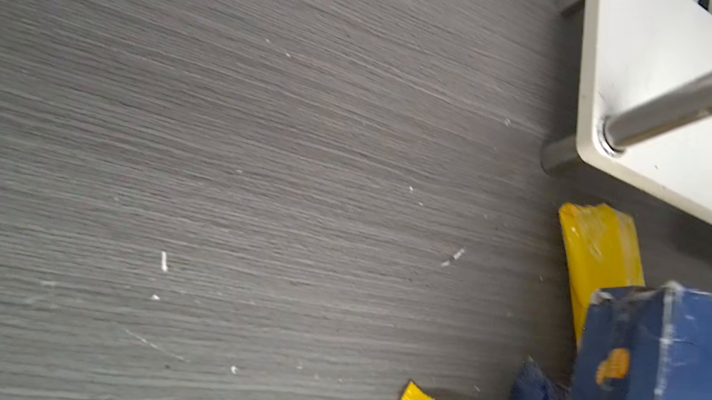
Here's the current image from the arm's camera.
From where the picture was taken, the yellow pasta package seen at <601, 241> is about 36.6 centimetres away.
